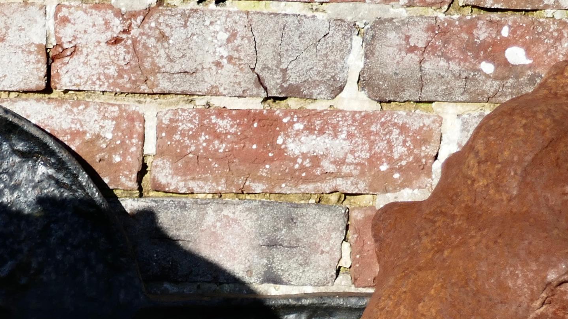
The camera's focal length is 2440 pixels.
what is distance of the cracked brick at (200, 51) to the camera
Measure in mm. About 1890 mm.
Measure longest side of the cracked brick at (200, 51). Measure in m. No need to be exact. About 0.23 m.
